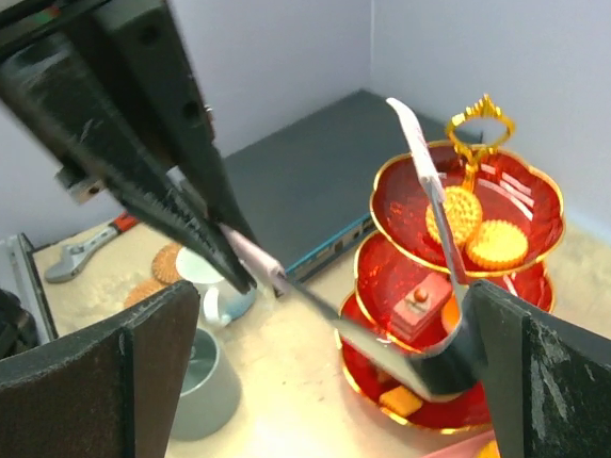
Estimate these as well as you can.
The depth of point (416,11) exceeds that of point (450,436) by 354 mm.
